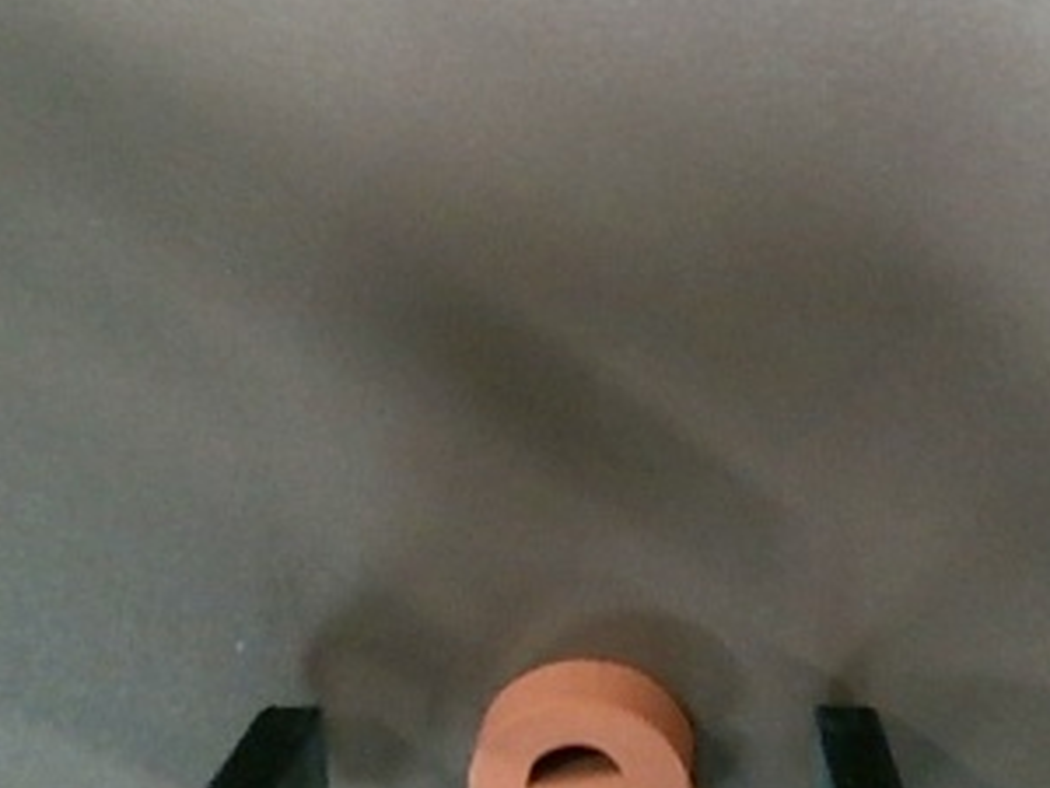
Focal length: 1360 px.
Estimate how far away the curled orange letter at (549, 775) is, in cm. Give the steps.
Real size ≈ 2.4 cm
Edges: (470, 775), (691, 775)
Apparent size = 691 − 470 = 221 px
Distance = focal length × real size ÷ apparent size = 1360 × 2.4 ÷ 221 = 14.8 cm
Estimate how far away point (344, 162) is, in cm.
13.6
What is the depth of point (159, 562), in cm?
15.0
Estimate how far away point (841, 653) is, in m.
0.150
